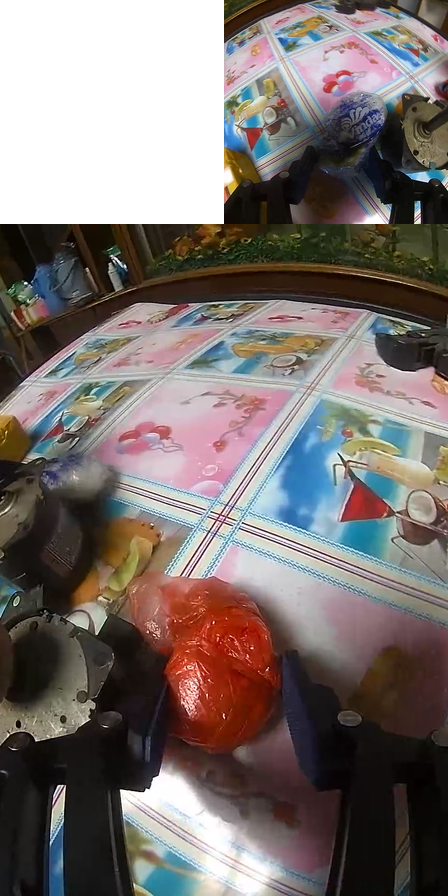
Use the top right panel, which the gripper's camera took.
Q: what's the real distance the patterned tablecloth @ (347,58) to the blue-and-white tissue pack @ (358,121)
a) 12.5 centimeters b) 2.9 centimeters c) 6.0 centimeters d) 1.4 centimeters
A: a
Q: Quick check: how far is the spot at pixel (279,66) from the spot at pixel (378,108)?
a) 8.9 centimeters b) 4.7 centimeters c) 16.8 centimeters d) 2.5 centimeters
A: c
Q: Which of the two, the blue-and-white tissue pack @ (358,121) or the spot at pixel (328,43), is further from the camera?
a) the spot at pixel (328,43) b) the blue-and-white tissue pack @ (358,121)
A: a
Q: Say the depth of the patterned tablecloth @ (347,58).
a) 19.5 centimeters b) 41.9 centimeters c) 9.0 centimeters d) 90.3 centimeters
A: a
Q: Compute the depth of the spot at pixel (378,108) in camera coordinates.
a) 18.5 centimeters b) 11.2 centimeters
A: b
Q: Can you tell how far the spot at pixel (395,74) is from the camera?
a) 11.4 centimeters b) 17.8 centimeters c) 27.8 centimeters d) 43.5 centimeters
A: b
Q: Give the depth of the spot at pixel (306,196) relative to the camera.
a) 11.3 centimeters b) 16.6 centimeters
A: a
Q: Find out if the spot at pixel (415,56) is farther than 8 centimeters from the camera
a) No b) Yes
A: b
